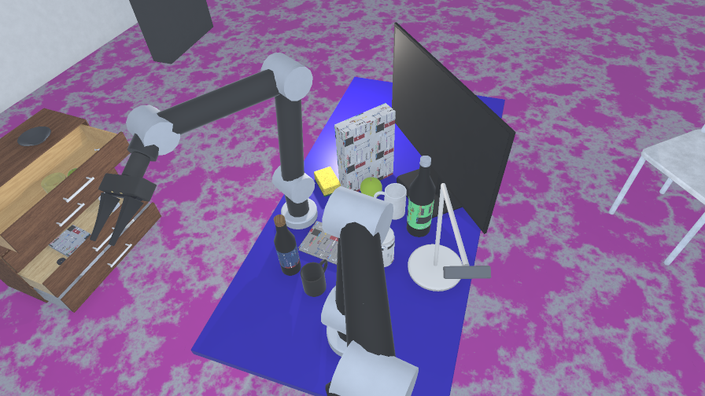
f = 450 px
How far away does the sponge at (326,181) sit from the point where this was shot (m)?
Roughly 1.56 m.

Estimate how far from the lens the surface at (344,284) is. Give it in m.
About 0.83 m.

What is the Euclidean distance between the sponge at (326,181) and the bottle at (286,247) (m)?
Somewhere around 0.38 m.

